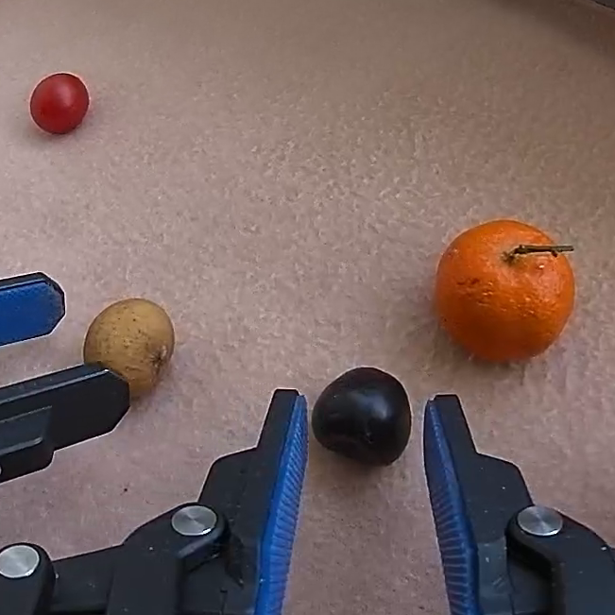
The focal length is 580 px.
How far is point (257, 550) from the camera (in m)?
0.07
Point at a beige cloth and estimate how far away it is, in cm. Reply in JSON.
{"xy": [319, 91], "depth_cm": 21.3}
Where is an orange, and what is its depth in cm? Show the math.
Location: (503, 286)
Opposite edges: (504, 220), (504, 361)
Size in the image = 361 - 220 = 141 px
Real size ~ 3.6 cm
Depth = focal length * real size / size in the image = 580 * 3.6 / 141 = 14.8 cm
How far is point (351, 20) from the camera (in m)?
0.23
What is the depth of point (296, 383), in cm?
15.3
